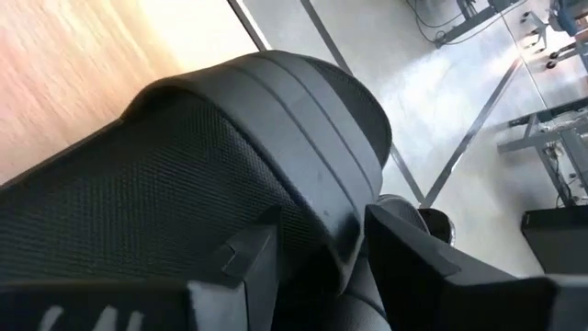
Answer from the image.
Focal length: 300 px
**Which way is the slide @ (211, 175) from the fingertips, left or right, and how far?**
3.9 centimeters to the left

